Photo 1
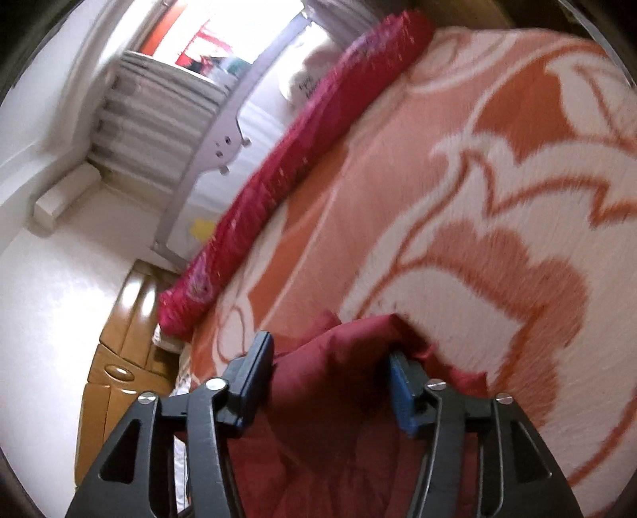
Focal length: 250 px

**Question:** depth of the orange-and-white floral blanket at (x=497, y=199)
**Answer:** Approximately 8 inches.

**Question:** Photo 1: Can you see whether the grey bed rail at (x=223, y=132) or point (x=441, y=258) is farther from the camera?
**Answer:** The grey bed rail at (x=223, y=132) is deeper.

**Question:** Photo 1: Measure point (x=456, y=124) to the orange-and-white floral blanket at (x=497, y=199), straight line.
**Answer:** roughly 7 inches

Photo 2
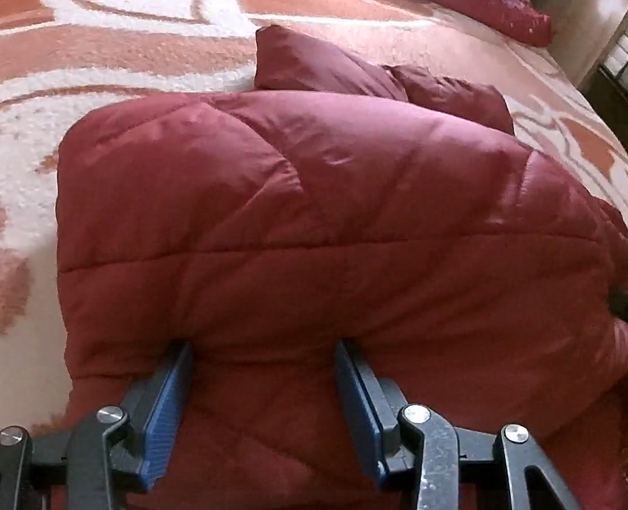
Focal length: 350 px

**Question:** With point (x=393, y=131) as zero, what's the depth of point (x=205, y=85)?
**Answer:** The gap is 5 inches.

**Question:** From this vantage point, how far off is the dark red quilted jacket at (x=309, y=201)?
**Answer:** 5 inches.

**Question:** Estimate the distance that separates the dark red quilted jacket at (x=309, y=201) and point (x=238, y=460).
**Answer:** It's about 4 inches.

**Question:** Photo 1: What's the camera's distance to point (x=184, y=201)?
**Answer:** It's about 52 inches away.

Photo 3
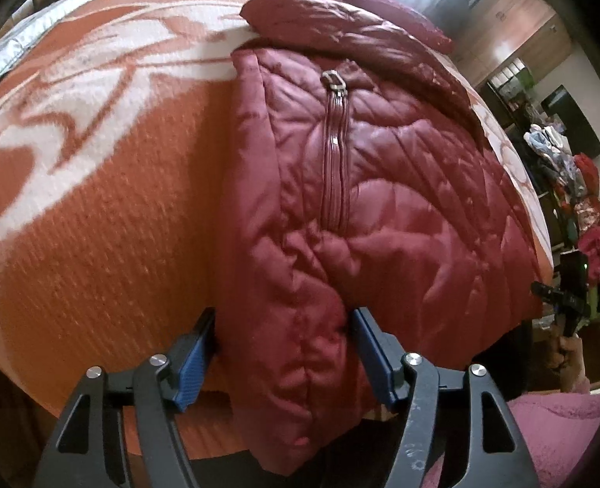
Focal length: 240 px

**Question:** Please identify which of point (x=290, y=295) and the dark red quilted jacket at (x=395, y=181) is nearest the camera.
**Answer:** Point (x=290, y=295) is closest.

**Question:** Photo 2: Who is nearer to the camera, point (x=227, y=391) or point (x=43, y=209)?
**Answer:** Should be point (x=227, y=391).

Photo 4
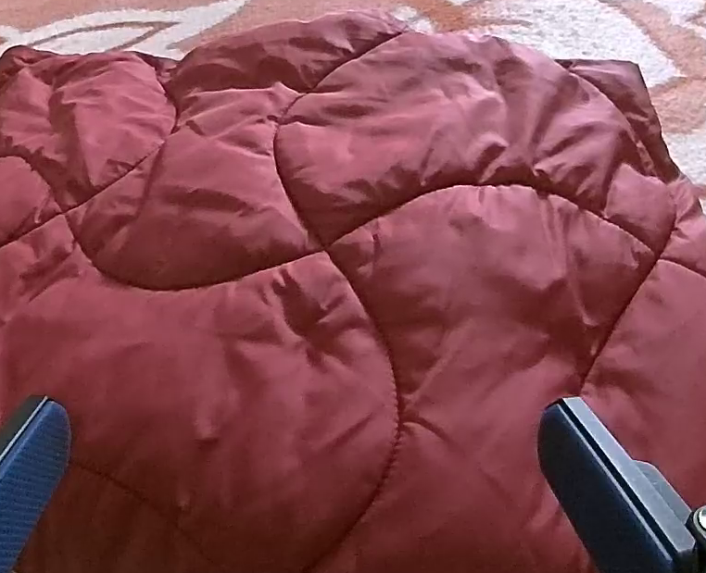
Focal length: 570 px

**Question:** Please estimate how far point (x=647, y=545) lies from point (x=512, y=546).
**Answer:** Around 3 inches.

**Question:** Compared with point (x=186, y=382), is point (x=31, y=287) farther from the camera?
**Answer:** Yep.

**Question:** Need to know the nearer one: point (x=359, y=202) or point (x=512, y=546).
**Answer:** Should be point (x=512, y=546).

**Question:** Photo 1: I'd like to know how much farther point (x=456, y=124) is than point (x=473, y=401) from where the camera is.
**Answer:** by 9 inches

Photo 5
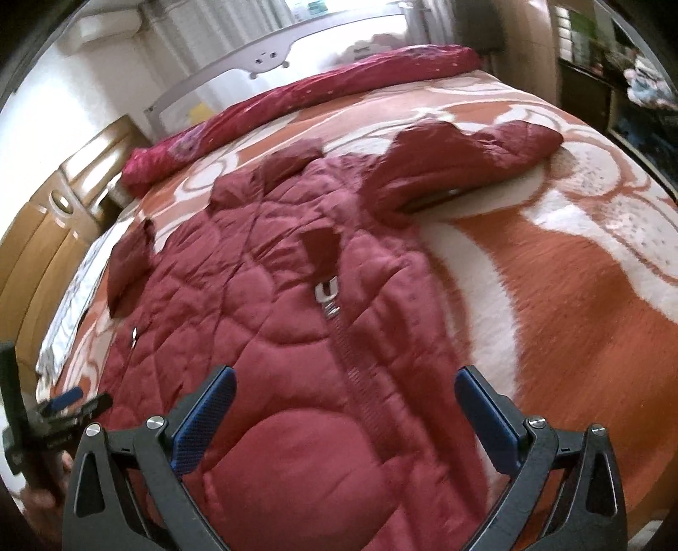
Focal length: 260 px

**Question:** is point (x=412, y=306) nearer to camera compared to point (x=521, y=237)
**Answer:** Yep.

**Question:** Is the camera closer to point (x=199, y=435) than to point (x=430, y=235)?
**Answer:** Yep.

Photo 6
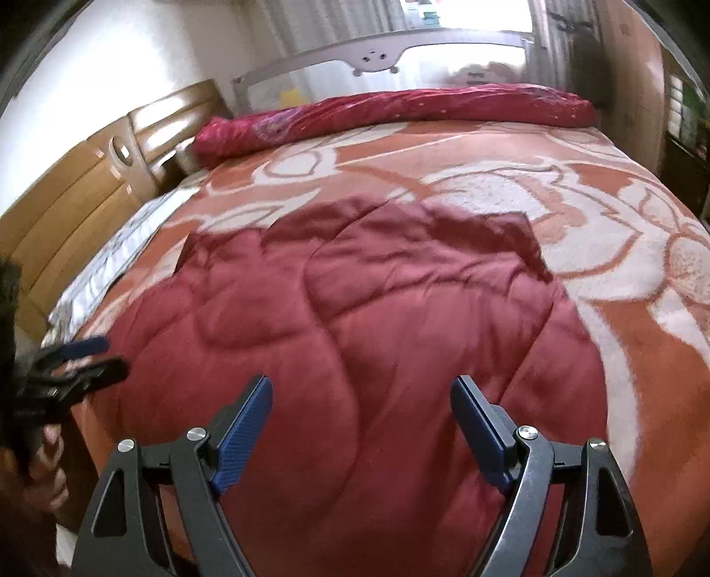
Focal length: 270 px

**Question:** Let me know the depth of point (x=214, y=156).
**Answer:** Roughly 41 inches.

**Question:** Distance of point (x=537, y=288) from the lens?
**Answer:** 6 inches or so.

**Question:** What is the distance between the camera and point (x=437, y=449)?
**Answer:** It's 4 inches away.

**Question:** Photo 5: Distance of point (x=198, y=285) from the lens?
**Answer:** The camera is 12 inches from point (x=198, y=285).

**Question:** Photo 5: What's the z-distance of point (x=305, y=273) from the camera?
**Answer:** 10 inches.

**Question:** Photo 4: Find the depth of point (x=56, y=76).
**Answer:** Its depth is about 13 inches.

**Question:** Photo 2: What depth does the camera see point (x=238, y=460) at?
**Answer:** Estimated at 4 inches.

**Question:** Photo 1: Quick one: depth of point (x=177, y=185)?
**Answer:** 49 inches or so.

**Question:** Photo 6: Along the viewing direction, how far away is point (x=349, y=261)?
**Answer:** Point (x=349, y=261) sits about 8 inches away.

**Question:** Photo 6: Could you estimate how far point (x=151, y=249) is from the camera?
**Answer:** Close to 24 inches.

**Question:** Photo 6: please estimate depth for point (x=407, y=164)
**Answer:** Around 21 inches.

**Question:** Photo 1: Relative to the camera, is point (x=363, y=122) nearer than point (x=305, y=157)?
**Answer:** Yep.

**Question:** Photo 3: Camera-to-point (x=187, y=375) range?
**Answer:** 3 inches.

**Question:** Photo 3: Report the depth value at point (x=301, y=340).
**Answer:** Looks like 4 inches.

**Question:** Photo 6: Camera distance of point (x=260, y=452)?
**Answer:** Around 5 inches.

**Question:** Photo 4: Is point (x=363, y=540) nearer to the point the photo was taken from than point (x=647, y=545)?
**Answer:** Nope.

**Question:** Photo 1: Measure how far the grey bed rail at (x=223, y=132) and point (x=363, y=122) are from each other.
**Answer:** About 35 inches apart.

